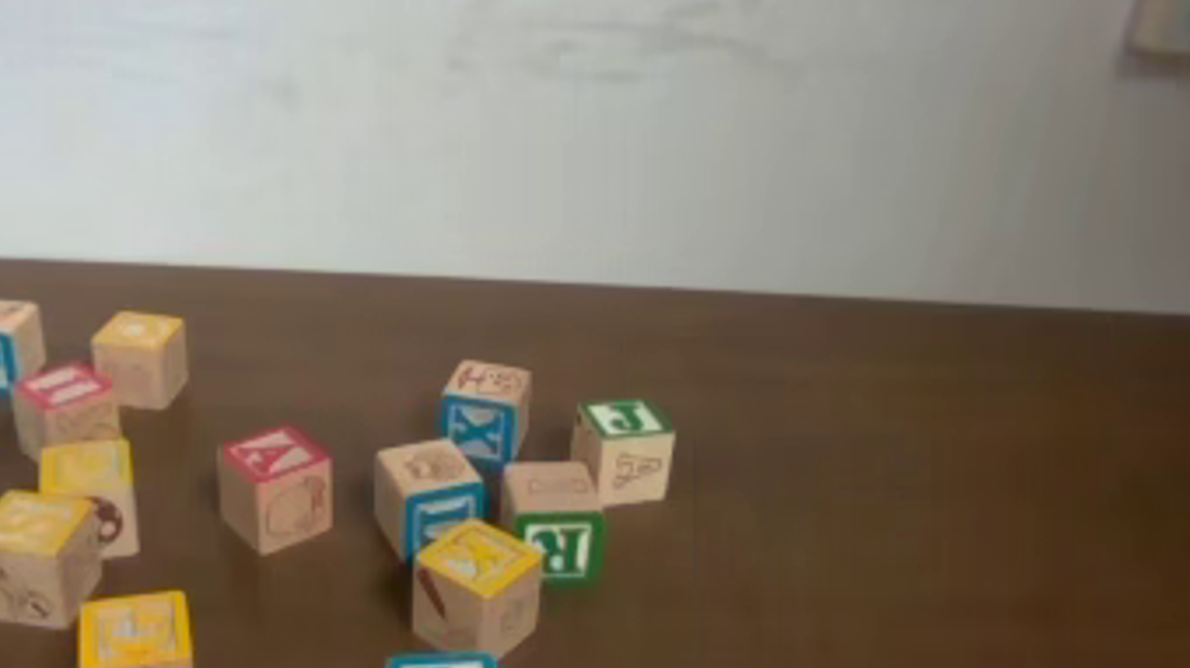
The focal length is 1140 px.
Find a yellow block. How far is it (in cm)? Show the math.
Position in the image: (134, 634)
Edges: (79, 638), (186, 625)
Size in pixels = sqrt((186 - 79)^2 + (638 - 625)^2) = 108 px
Real size ≈ 3.0 cm
Distance = focal length * real size / size in pixels = 1140 * 3.0 / 108 = 31.7 cm
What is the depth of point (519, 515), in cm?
38.7
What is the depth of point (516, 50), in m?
0.58
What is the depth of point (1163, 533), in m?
0.45
